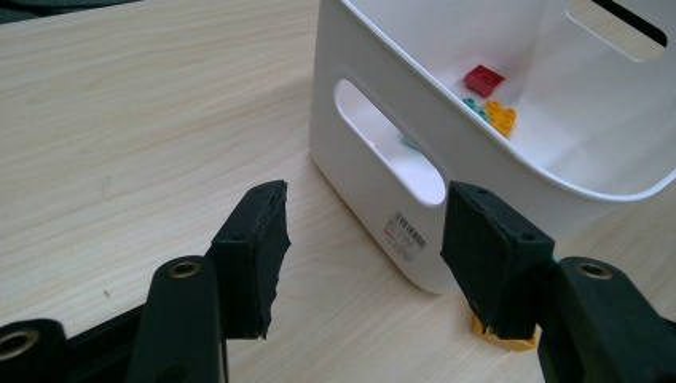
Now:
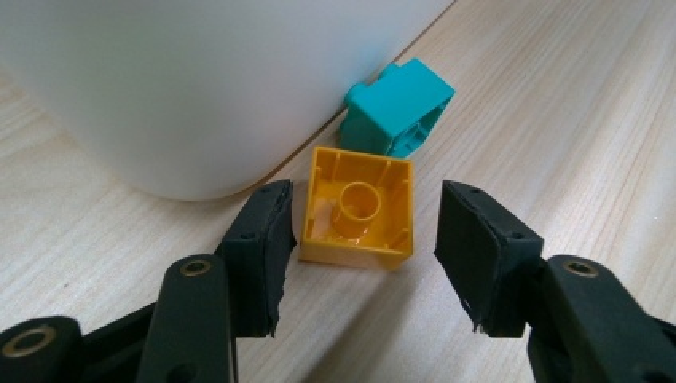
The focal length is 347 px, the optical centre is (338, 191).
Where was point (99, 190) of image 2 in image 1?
[379, 270]
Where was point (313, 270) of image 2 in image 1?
[476, 340]
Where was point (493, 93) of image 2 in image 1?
hidden
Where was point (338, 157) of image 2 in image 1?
hidden
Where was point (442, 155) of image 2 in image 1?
hidden
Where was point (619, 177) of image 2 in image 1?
hidden
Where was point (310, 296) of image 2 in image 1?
[474, 352]
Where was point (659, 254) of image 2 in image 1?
out of view
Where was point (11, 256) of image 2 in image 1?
[345, 293]
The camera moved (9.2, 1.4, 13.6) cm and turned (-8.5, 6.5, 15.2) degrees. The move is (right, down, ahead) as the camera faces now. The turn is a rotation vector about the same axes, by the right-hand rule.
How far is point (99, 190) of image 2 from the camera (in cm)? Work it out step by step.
In image 1: (379, 270)
Lens distortion: small
Corrected for the turn = (379, 270) rotated by (8.5, -6.5, -15.2) degrees = (351, 209)
Parallax in x = 351 − 99 = 252 px
Pixels from centre = 351 − 338 = 13 px
Depth = (focal length × move right − pixels from centre × move ahead) / parallax = (347 × 9.2 − 13 × 13.6) / 252 = (3192.4 − 176.8) / 252 = 3015.6 / 252 = 12.0 cm
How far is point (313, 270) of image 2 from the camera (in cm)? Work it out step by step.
In image 1: (476, 340)
Lens distortion: small
Corrected for the turn = (476, 340) rotated by (8.5, -6.5, -15.2) degrees = (452, 246)
Parallax in x = 452 − 313 = 139 px
Pixels from centre = 452 − 338 = 114 px
Depth = (focal length × move right − pixels from centre × move ahead) / parallax = (347 × 9.2 − 114 × 13.6) / 139 = (3192.4 − 1550.4) / 139 = 1642 / 139 = 11.8 cm
